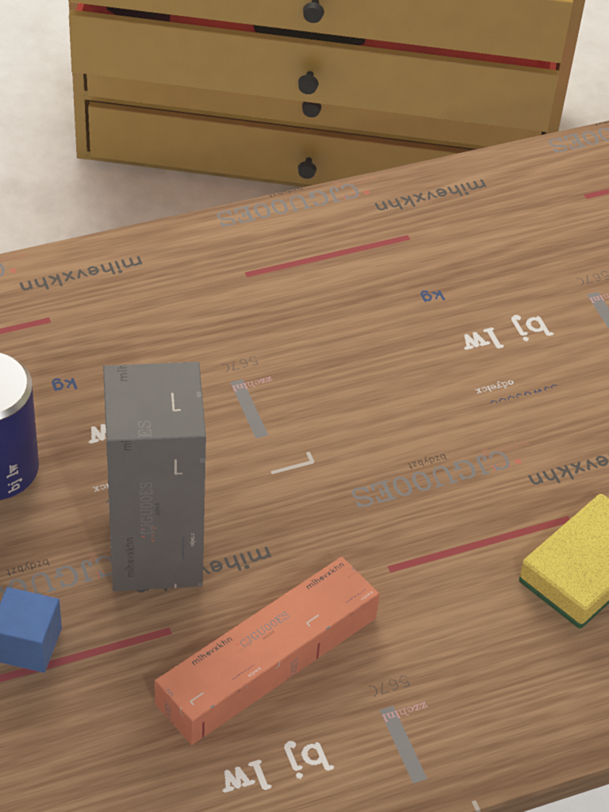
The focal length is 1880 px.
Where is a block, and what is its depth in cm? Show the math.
Position in the image: (28, 629)
Edge pixels: (19, 666), (36, 593)
Apparent span = √((36 − 19)² + (666 − 593)²) = 75 px
Physical span ≈ 5.8 cm
Distance = focal length × physical span ÷ apparent span = 1880 × 5.8 ÷ 75 = 145.4 cm
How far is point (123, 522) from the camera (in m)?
1.430
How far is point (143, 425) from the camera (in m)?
1.364
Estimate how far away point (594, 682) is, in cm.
146.7
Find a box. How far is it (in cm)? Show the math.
Position in the image: (266, 650)
Edge pixels: (167, 717), (365, 580)
Apparent span = √((365 − 167)² + (717 − 580)²) = 241 px
Physical span ≈ 18.8 cm
Distance = focal length × physical span ÷ apparent span = 1880 × 18.8 ÷ 241 = 146.7 cm
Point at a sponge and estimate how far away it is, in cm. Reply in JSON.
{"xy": [573, 565], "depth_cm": 150.3}
